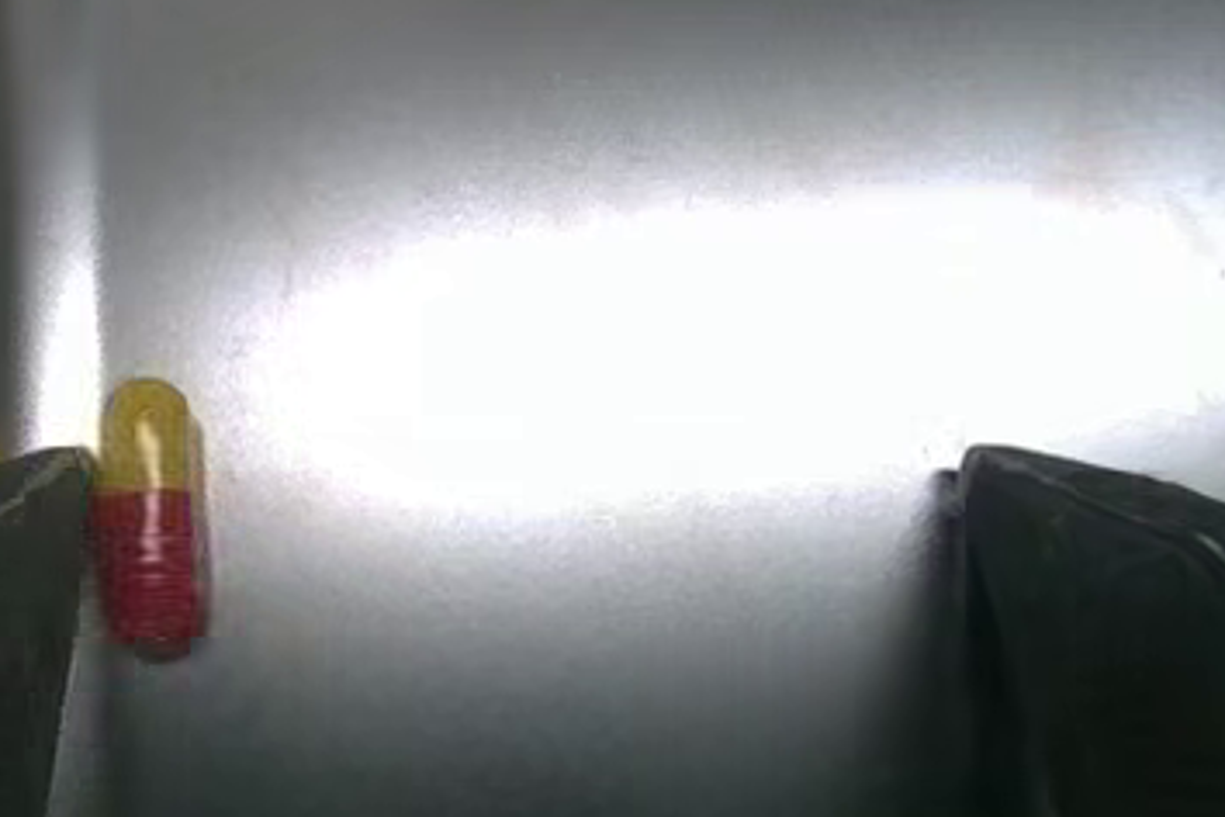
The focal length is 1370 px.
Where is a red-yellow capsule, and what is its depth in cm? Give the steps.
Position in the image: (150, 514)
Edges: (150, 379), (150, 656)
Apparent size = 656 - 379 = 277 px
Real size ≈ 2.1 cm
Distance = focal length · real size / apparent size = 1370 · 2.1 / 277 = 10.4 cm
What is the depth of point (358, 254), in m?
0.108
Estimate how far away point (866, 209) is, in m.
0.108
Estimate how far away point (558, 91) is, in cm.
11.2
